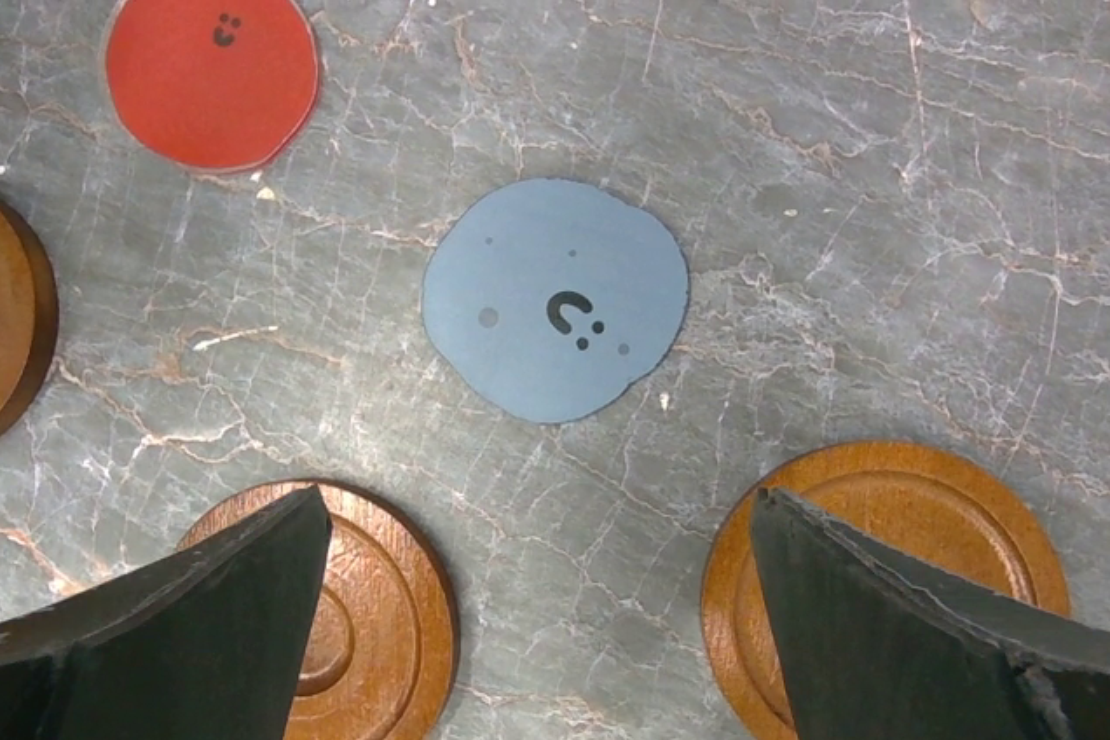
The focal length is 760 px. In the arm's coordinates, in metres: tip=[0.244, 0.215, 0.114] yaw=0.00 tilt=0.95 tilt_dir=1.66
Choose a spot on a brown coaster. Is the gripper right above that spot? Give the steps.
Brown coaster: pixel (920, 498)
Where the gripper would land: (579, 484)
Gap right in the picture ≈ 0.107 m
Gap up in the picture ≈ -0.003 m
Picture right, in the arm's axes = (cos(yaw), sin(yaw)) = (cos(0.00), sin(0.00)) = (1.000, 0.000)
Picture up, in the arm's axes = (-sin(yaw), cos(yaw)) = (0.000, 1.000)
Move = gap right × picture right + gap up × picture up = 0.107 × (1.000, 0.000) + (-0.003) × (0.000, 1.000) = (0.107, -0.003) m
Goal = tip + move = (0.244, 0.215) + (0.107, -0.003) = (0.351, 0.212) m
Length of the move = √(0.107² + (-0.003)²) = 0.107 m
Lined up (within 0.02 m)? 0.107 ≥ 0.02, so no
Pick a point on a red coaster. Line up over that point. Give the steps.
Red coaster: pixel (212, 56)
Where the gripper would land: (579, 484)
Gap right in the picture ≈ -0.136 m
Gap up in the picture ≈ 0.157 m
Picture right, in the arm's axes = (cos(yaw), sin(yaw)) = (cos(0.00), sin(0.00)) = (1.000, 0.000)
Picture up, in the arm's axes = (-sin(yaw), cos(yaw)) = (0.000, 1.000)
Move = gap right × picture right + gap up × picture up = -0.136 × (1.000, 0.000) + 0.157 × (0.000, 1.000) = (-0.136, 0.157) m
Goal = tip + move = (0.244, 0.215) + (-0.136, 0.157) = (0.108, 0.372) m
Length of the move = √((-0.136)² + 0.157²) = 0.208 m
Lined up to begin with (within 0.02 m)? 0.208 ≥ 0.02, so no
